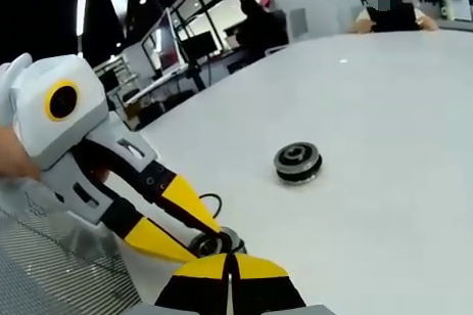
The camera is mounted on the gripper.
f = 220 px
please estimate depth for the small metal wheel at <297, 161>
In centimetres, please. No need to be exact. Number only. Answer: 18
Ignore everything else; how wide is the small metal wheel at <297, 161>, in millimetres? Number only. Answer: 40
